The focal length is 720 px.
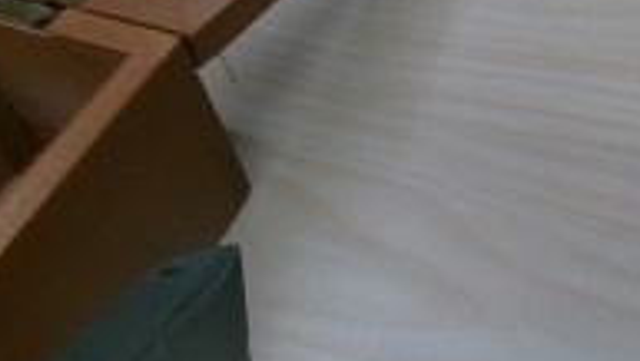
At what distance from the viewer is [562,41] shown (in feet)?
0.671

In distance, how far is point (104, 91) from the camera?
5.77 inches

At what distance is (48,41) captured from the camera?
6.51 inches

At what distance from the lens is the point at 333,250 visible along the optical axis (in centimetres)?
17.8

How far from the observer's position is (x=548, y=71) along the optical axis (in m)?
0.199

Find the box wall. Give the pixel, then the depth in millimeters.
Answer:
(97, 193), 144 millimeters

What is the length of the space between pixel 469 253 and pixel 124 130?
0.080 meters

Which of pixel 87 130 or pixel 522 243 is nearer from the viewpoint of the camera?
pixel 87 130

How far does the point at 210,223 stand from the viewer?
181mm

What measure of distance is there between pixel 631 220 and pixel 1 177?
6.41 inches

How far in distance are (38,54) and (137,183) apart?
4.1 centimetres

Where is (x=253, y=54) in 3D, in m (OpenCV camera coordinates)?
(-0.018, -0.037, 0.225)

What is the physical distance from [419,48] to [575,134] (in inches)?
2.16

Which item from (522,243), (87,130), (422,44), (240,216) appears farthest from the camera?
(422,44)

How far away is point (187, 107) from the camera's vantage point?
16.0cm

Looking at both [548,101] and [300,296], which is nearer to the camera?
[300,296]

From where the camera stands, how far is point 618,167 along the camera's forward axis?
6.87 inches

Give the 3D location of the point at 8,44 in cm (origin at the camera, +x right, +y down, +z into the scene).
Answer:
(-6.6, -2.9, 17.4)
